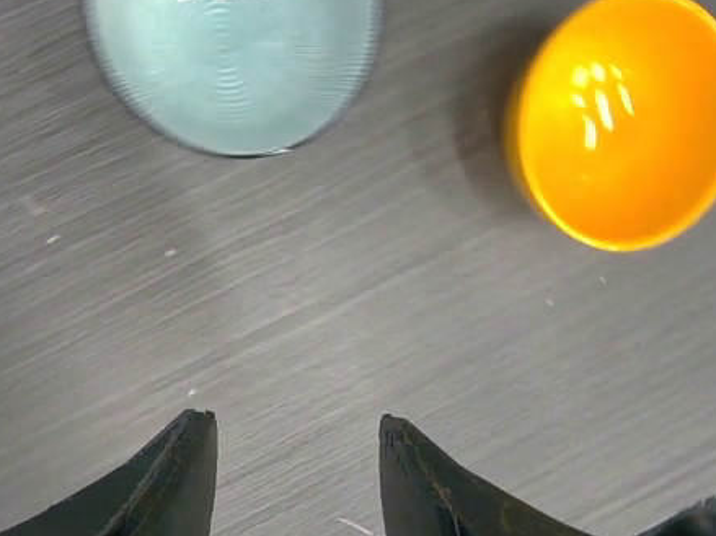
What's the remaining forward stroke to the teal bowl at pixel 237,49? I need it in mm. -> 207 mm
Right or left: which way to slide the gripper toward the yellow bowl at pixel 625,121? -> Right
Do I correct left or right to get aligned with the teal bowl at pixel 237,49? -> Left
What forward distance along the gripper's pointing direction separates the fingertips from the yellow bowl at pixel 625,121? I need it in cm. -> 20.9 cm
